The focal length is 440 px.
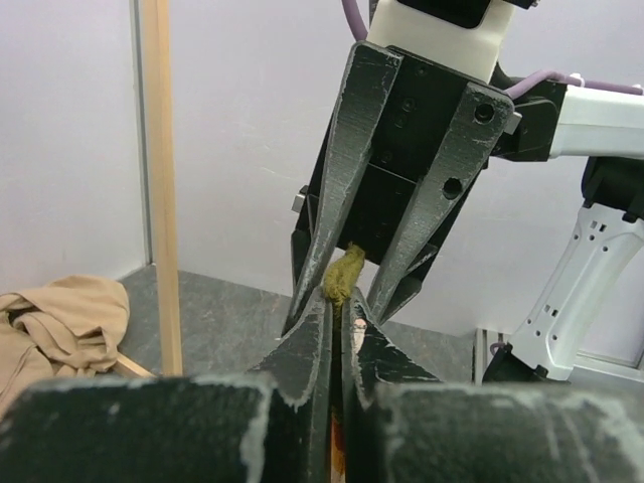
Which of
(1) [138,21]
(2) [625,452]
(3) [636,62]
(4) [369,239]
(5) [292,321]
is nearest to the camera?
(2) [625,452]

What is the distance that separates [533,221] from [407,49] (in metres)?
0.63

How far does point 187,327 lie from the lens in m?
0.77

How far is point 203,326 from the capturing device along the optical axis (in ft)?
2.54

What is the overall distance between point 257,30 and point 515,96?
627mm

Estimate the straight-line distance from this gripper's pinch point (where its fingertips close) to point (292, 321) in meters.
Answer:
0.03

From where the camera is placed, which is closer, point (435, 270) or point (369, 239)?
point (369, 239)

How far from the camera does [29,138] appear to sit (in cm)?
69.8

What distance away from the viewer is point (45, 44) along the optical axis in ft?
2.26

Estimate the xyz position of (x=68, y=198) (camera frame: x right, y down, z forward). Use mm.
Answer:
(-447, -76, 789)

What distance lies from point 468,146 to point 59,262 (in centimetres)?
81.6

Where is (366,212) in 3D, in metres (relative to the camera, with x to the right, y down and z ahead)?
(0.023, -0.014, 0.219)

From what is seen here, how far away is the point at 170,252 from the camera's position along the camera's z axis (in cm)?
50.0

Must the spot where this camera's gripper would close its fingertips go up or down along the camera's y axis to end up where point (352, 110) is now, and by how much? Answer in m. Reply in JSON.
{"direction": "up", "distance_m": 0.074}

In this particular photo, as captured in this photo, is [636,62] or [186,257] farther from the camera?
[186,257]

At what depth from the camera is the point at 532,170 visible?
2.302 ft

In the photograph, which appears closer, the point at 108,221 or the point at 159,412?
the point at 159,412

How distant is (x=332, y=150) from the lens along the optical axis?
0.18 meters

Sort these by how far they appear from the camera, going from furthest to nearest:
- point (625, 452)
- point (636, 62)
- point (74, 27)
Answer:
point (74, 27), point (636, 62), point (625, 452)

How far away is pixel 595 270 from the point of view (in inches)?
17.51

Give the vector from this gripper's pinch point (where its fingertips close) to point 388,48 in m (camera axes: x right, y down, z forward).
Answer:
(0.023, -0.104, 0.040)

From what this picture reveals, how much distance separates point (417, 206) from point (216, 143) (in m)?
0.78

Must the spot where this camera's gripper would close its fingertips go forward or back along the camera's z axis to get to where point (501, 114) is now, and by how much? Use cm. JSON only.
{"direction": "forward", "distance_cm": 2.5}

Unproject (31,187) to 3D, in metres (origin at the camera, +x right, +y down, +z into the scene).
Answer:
(-0.465, -0.086, 0.717)

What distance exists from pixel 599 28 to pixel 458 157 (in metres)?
0.62

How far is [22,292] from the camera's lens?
666 millimetres

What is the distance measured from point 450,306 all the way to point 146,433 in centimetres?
84.4
